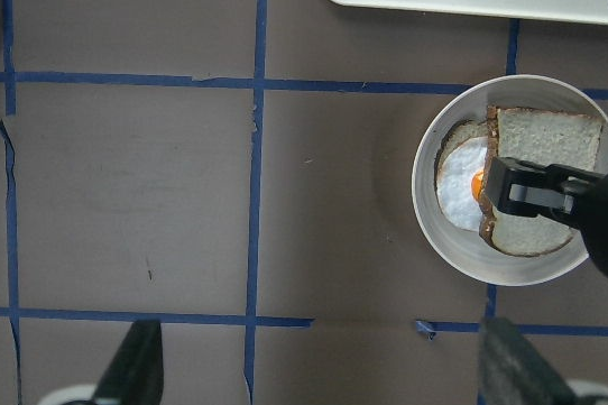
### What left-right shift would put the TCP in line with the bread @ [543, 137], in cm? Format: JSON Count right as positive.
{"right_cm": 22.7}

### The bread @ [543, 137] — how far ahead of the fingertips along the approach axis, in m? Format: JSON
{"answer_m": 0.307}

